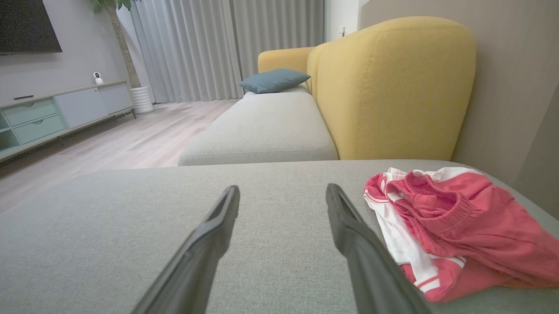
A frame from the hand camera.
What's the camera's distance to the spot at pixel (x=84, y=151)? (in m) Return JSON.

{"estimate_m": 1.87}

What depth would a depth sensor at the camera report for the spot at pixel (x=183, y=123)? (in m) Return JSON.

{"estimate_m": 2.49}

In terms of distance from the camera, does the spot at pixel (x=115, y=15) exceed the spot at pixel (x=216, y=62)? Return JSON.

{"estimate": false}

Work out whether the spot at pixel (x=221, y=42) or the spot at pixel (x=98, y=147) is the more distant one. Return JSON.

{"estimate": "spot at pixel (x=221, y=42)"}

What depth does the camera see the spot at pixel (x=239, y=51) at? (in m) Return JSON.

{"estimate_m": 3.44}

